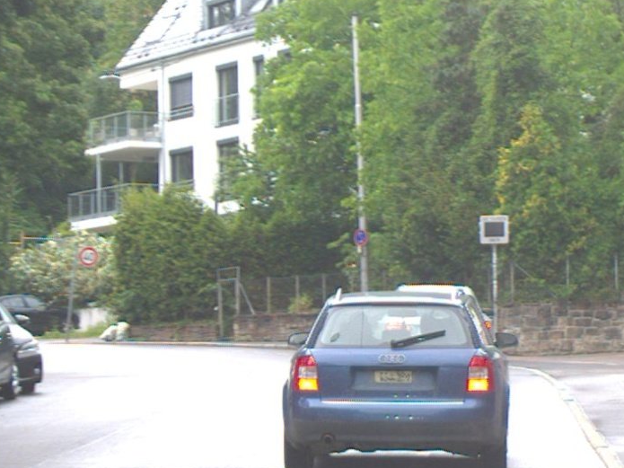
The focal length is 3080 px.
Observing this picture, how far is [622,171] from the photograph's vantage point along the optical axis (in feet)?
236

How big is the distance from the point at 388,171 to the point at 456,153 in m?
4.91

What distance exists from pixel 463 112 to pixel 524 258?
26.0 feet

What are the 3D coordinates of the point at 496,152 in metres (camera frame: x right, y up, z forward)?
(4.32, 1.90, 72.92)

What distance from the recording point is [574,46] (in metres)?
77.5

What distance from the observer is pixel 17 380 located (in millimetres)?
39270

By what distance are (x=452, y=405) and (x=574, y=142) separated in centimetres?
4847

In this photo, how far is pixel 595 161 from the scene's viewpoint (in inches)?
2789

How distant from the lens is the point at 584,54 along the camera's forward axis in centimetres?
7647

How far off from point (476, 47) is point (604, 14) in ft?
11.0

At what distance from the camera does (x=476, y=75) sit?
7602 cm

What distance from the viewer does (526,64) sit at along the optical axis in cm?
7256

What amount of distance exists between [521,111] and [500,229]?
3.70 meters

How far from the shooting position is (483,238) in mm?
73121

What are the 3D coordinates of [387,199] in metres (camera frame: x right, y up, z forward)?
(1.89, 0.85, 77.77)

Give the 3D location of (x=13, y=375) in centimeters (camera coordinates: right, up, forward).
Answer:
(-383, -179, 3921)

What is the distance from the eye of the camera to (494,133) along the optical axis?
76.3 metres
